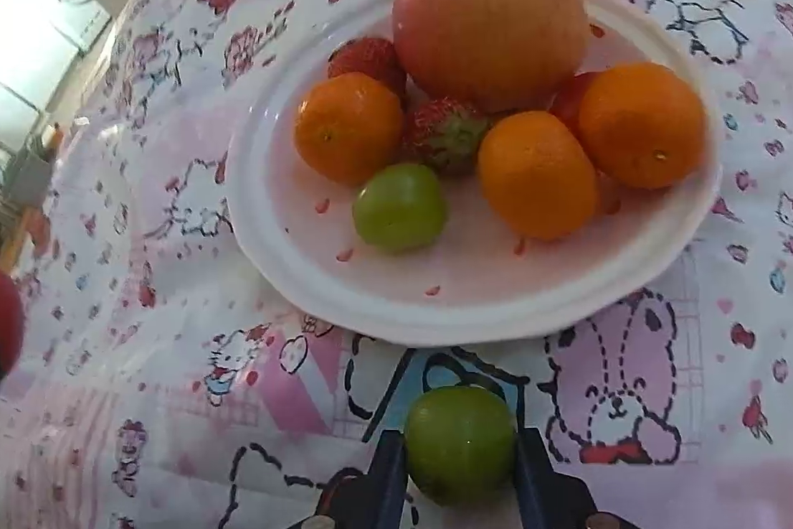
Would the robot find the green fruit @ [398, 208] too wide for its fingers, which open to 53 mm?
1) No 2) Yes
1) No
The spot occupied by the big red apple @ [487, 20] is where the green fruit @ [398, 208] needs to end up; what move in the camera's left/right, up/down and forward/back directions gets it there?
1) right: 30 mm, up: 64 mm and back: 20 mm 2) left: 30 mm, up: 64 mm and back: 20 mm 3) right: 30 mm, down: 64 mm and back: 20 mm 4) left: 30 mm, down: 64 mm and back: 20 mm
1) right: 30 mm, up: 64 mm and back: 20 mm
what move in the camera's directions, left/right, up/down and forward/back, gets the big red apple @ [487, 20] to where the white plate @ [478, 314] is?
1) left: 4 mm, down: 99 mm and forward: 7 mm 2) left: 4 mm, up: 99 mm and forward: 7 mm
1) left: 4 mm, down: 99 mm and forward: 7 mm
